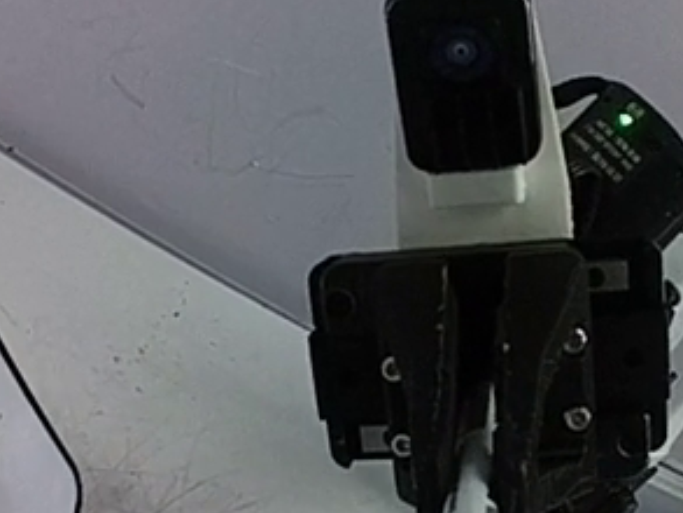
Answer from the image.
Tell which is farther away: point (500,509) or point (404,36).
A) point (500,509)
B) point (404,36)
-> B
Can you see whether point (544,29) or point (367,234) is farther from the camera?
A) point (544,29)
B) point (367,234)
-> B
I want to know how far point (658,52) is from the camera.
A) 16.3 centimeters
B) 8.5 centimeters
C) 58.9 centimeters
D) 31.0 centimeters
-> C
camera to point (679,441) distance pls
A) 75.4 centimeters
B) 45.3 centimeters
-> A
I'd like the distance from the camera to point (206,92).
A) 71.1 centimeters
B) 41.1 centimeters
C) 23.7 centimeters
-> A
How much distance lies between point (679,441) and point (206,92), point to point?
A) 553.3 centimeters
B) 261.6 centimeters
C) 58.5 centimeters
D) 123.7 centimeters
-> C
